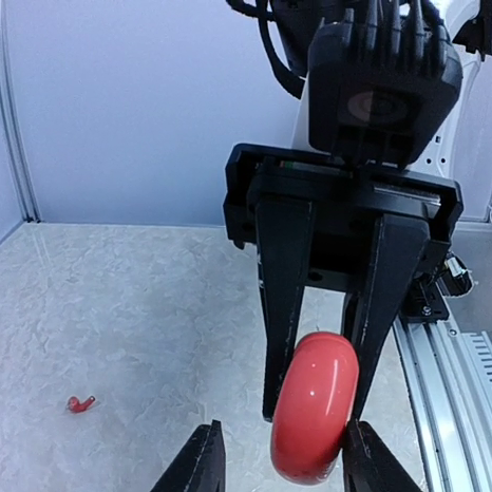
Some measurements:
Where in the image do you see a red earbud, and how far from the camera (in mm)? <80, 404>, 331 millimeters
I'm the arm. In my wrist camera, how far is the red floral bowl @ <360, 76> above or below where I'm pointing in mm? There isn't a red floral bowl in this view.
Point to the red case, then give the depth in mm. <313, 422>, 89 millimeters
